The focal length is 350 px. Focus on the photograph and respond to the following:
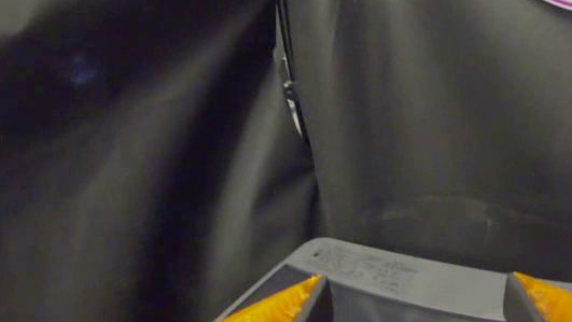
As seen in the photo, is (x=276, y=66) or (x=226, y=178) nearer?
(x=276, y=66)

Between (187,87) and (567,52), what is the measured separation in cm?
31.3

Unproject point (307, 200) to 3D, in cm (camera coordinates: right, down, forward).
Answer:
(2.1, 4.6, 36.2)

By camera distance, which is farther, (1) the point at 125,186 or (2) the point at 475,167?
(1) the point at 125,186

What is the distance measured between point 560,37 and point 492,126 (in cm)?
8.6

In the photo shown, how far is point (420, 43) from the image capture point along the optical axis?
222 millimetres

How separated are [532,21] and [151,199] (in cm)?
37.8

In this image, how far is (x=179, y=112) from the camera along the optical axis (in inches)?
13.35

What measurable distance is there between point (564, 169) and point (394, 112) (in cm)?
13.7

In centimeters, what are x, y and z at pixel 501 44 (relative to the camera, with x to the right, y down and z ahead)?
(13.2, -8.7, 18.2)

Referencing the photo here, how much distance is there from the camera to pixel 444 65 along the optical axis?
0.216 metres

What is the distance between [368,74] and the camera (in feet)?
0.854

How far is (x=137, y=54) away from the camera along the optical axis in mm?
326

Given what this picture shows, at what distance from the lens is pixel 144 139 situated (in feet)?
1.151

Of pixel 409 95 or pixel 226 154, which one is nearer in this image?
pixel 409 95

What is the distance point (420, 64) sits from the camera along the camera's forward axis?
229 millimetres

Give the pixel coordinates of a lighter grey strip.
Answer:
(371, 267)

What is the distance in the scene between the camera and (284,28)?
29.6cm
